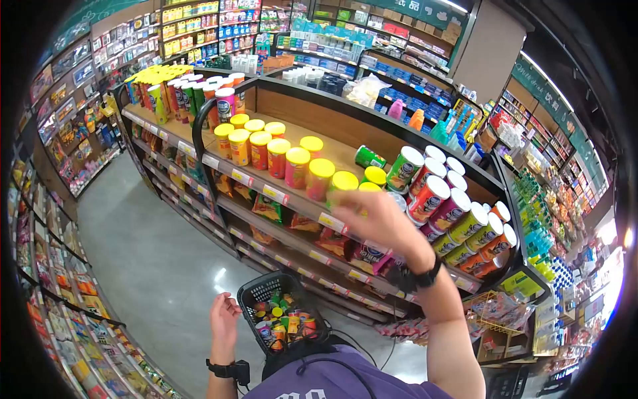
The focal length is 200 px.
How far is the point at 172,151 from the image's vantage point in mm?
979

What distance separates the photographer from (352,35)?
2.48 metres

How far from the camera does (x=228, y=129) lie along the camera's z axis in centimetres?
62.2

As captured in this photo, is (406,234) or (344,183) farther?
(344,183)

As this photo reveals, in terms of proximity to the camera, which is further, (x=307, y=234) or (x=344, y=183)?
(x=307, y=234)

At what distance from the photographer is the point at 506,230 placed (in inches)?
15.82

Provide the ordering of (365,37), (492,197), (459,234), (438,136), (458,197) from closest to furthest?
(458,197)
(459,234)
(492,197)
(438,136)
(365,37)

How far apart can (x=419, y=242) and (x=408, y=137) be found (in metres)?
0.58

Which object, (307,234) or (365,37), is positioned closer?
(307,234)

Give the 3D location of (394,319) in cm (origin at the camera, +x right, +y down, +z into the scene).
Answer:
(47.9, 77.2, 109.0)

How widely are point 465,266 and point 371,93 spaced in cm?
81.0

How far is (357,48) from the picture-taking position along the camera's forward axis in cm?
215.8

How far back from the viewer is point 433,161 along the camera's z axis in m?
0.51

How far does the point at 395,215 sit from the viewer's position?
0.959 feet

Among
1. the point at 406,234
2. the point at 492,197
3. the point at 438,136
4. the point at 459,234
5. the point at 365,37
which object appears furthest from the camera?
the point at 365,37

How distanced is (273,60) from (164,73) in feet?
2.36

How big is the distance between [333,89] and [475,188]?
80.3 cm

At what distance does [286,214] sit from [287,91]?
55.8cm

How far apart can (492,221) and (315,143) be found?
1.928 feet

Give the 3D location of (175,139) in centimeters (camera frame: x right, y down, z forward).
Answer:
(-68.8, -28.9, 75.9)

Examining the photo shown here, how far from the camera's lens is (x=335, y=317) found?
57.91 inches

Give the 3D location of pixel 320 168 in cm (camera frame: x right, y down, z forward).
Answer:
(0.2, -8.9, 56.3)

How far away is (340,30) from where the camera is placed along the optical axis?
8.123 feet
